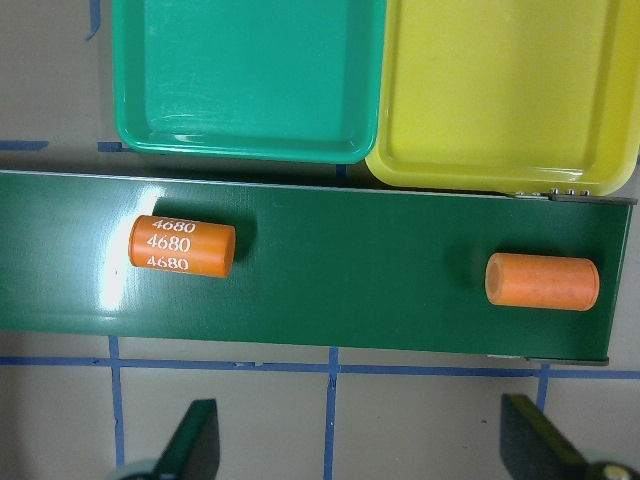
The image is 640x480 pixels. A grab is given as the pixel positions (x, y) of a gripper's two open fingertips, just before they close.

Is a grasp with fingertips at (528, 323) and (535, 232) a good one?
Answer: Yes

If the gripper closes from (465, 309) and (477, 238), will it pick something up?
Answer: No

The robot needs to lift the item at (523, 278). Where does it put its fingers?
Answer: [[530, 313], [541, 243]]

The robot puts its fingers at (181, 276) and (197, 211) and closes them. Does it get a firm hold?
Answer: Yes

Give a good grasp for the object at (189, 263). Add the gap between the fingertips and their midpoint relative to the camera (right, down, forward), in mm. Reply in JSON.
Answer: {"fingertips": [[183, 279], [188, 207]], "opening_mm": 67, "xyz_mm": [-122, 4, 417]}

